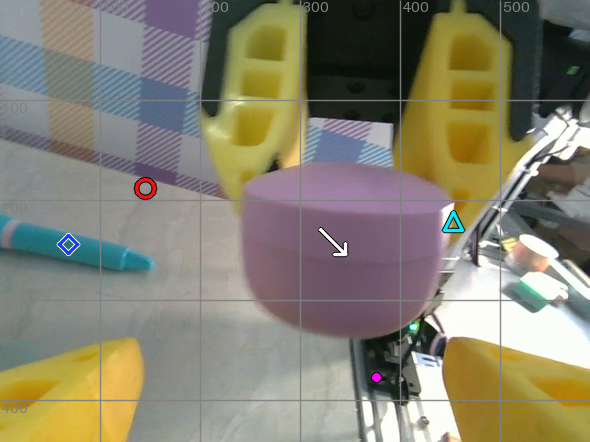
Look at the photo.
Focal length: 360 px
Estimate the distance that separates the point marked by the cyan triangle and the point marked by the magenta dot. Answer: Around 0.408 meters.
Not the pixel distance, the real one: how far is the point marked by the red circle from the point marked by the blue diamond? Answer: Around 0.220 meters.
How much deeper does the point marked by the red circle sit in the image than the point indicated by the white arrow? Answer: Around 0.601 meters.
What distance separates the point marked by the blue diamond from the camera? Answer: Around 0.452 meters.
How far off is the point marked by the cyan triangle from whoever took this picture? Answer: Around 0.085 meters.
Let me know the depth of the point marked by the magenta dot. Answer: Around 0.440 meters.
